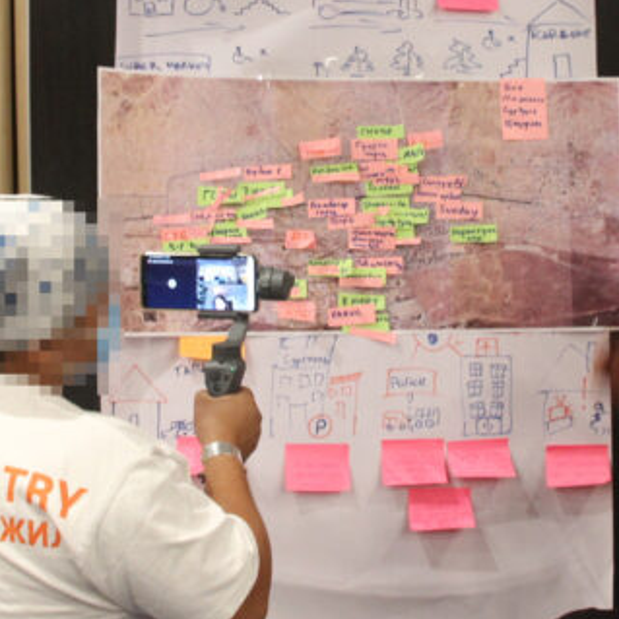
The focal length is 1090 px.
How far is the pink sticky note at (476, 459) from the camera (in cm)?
189.8
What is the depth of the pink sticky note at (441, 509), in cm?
189.3
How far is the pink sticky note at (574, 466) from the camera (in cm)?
190.8
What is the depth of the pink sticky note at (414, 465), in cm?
189.0
